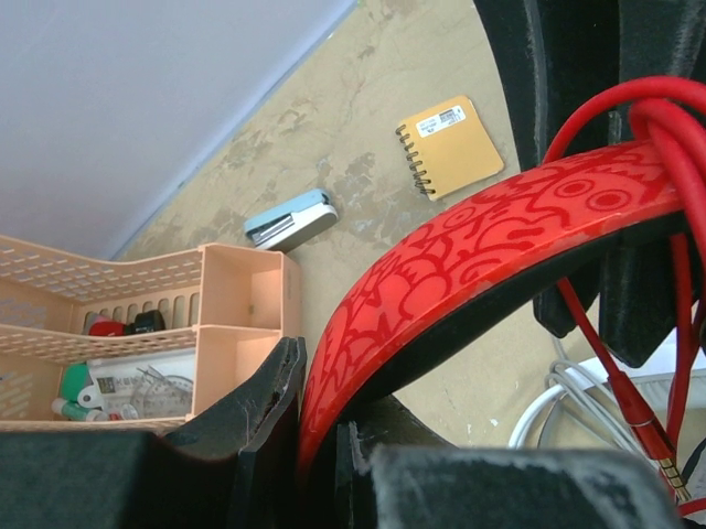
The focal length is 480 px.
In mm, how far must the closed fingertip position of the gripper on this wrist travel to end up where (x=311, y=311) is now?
354

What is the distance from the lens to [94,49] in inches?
18.96

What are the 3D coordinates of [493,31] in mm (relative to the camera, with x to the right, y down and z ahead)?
(37, -62, 126)

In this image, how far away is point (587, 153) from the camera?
8.2 cm

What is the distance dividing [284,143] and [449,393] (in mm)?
359

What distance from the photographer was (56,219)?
567mm

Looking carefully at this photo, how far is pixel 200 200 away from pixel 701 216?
1.981 ft

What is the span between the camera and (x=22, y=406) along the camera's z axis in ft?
1.70

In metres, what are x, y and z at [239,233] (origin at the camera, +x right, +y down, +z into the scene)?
(-0.136, -0.038, 0.569)

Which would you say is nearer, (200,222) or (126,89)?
(126,89)

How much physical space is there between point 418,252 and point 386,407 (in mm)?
33

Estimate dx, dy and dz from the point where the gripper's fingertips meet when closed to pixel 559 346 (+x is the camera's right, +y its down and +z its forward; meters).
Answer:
(0.186, 0.044, 0.255)

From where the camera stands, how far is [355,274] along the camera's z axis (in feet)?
1.63

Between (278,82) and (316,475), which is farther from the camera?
(278,82)

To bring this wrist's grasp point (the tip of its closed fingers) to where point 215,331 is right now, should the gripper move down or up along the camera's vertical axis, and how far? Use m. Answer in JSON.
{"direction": "down", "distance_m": 0.036}

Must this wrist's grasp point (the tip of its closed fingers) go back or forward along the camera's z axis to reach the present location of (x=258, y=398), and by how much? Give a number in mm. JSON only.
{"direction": "back", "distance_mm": 53}

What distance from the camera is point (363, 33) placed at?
609 mm

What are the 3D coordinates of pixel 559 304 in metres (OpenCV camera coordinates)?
(0.055, 0.011, 0.126)

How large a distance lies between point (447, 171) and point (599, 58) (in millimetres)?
375

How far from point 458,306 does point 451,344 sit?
1.3 cm

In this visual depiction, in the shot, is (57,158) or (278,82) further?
(278,82)

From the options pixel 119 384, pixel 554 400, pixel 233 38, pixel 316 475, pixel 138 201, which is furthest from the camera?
pixel 138 201

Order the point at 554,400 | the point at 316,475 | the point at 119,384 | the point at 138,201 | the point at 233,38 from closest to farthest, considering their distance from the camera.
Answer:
the point at 316,475 < the point at 554,400 < the point at 119,384 < the point at 233,38 < the point at 138,201

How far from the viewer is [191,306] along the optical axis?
1.807 ft

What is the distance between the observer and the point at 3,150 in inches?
19.06

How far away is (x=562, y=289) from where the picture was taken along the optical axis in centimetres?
12.2

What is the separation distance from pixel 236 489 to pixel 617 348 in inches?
3.51
